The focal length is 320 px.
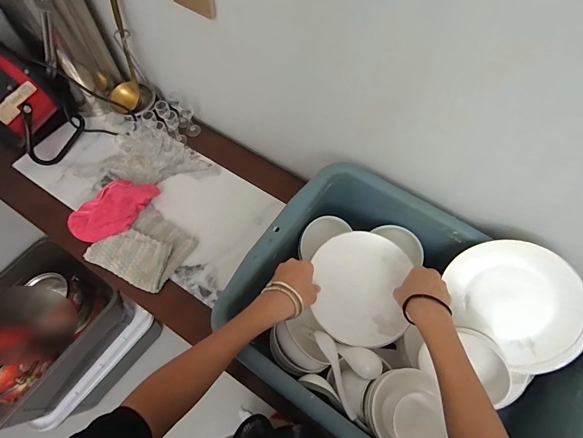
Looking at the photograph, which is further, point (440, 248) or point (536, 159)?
point (440, 248)

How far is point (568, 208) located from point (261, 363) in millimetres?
465

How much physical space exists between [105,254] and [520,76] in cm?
75.1

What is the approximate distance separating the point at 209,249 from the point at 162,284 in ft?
0.389

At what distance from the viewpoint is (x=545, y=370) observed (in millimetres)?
489

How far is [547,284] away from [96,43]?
1021 mm

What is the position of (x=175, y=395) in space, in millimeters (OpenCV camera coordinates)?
(-132, 202, 353)

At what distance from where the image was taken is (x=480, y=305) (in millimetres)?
526

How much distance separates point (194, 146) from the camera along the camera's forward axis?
2.678 ft

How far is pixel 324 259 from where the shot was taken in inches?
21.58

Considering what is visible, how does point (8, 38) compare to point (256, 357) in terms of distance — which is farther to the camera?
point (8, 38)

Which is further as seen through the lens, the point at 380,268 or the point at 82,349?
the point at 82,349

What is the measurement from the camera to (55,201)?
0.749m

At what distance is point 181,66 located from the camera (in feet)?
2.484

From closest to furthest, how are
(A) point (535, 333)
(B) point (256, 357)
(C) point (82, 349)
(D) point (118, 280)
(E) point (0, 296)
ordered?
(B) point (256, 357) < (A) point (535, 333) < (D) point (118, 280) < (E) point (0, 296) < (C) point (82, 349)

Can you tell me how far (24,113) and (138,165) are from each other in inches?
9.27

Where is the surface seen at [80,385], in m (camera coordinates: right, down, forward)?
(-0.710, 0.562, 1.039)

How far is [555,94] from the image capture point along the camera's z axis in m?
0.440

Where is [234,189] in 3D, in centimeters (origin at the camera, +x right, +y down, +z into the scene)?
(-13.3, -6.4, 74.8)

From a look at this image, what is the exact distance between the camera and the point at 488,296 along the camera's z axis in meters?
0.518

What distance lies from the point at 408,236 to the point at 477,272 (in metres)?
0.128

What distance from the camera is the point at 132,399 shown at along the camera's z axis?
34.3 centimetres

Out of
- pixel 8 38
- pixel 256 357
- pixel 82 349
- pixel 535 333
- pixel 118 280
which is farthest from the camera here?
pixel 82 349
